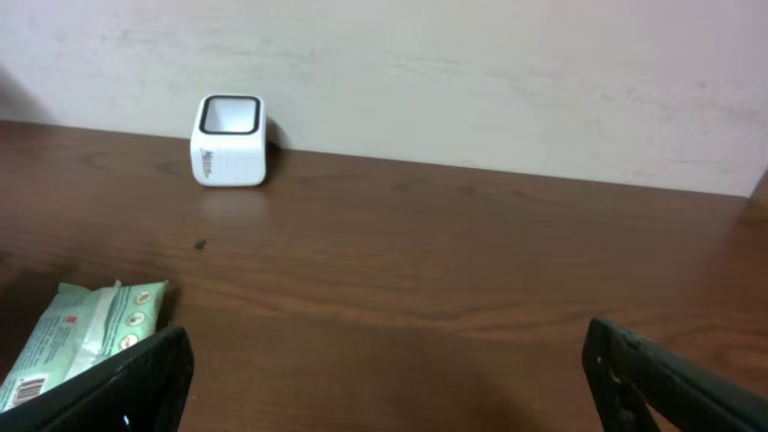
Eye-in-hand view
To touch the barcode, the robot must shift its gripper 20.8 cm left, 11.8 cm down and 9.3 cm forward.
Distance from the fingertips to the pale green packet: 26.1 cm.
